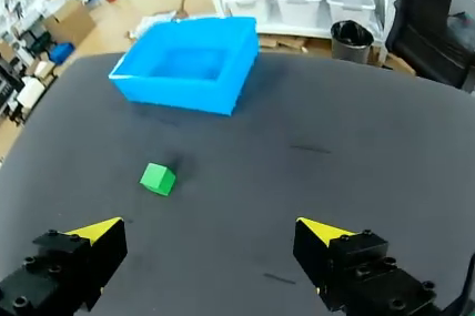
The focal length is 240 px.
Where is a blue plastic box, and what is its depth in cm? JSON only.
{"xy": [187, 63], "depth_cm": 43.6}
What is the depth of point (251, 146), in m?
0.303
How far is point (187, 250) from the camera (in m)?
0.252
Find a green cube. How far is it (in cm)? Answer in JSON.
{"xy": [158, 180], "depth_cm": 27.9}
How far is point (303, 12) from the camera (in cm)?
121.6
